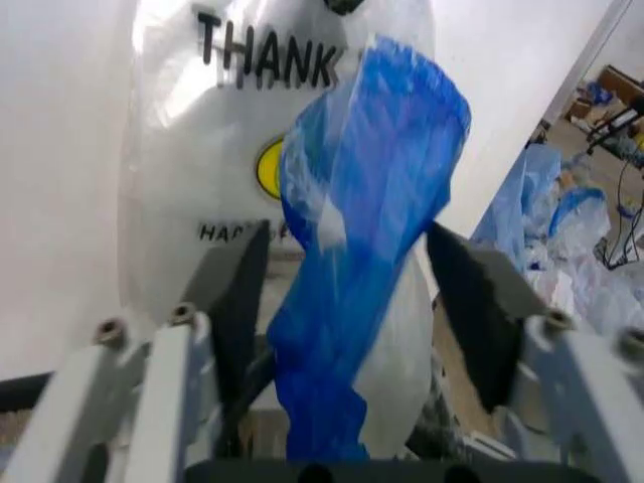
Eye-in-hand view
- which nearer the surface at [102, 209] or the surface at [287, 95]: surface at [287, 95]
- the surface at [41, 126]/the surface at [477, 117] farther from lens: surface at [477, 117]
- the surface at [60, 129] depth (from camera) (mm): 306
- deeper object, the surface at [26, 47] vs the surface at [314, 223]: surface at [26, 47]
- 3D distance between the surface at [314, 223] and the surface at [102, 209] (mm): 345
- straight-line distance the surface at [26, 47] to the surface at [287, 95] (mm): 216
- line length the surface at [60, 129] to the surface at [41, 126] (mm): 14
